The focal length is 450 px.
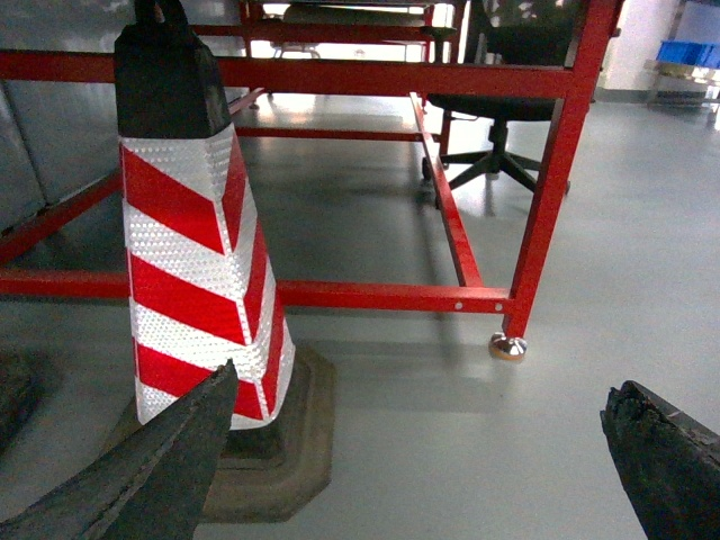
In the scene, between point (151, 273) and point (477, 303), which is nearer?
point (151, 273)

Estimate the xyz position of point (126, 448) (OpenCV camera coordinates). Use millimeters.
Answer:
(-40, 28, 73)

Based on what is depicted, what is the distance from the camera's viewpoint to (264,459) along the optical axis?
2.220 feet

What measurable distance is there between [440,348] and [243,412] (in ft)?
1.530

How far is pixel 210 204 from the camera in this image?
0.518m

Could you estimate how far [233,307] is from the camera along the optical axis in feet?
1.882

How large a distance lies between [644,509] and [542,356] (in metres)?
0.922

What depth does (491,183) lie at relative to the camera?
71.93 inches

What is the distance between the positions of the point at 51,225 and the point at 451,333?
1029 mm

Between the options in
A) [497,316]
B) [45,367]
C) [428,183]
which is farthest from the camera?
[428,183]

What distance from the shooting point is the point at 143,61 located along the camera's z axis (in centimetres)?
46.6

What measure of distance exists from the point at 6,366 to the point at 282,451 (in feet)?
1.730

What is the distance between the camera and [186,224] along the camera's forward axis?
52.7cm

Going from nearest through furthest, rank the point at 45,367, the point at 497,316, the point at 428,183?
the point at 45,367 < the point at 497,316 < the point at 428,183

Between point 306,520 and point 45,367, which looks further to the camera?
point 45,367

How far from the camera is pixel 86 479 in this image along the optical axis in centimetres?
6.5

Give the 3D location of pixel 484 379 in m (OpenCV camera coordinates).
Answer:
(0.230, 0.199, 0.894)

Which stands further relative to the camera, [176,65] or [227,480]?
[227,480]

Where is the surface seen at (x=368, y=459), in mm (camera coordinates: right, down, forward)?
(0, 293, 732)

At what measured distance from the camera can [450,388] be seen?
0.874 meters

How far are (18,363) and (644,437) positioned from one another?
99.1cm

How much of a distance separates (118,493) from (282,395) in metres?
0.659

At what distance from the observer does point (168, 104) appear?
1.575 ft
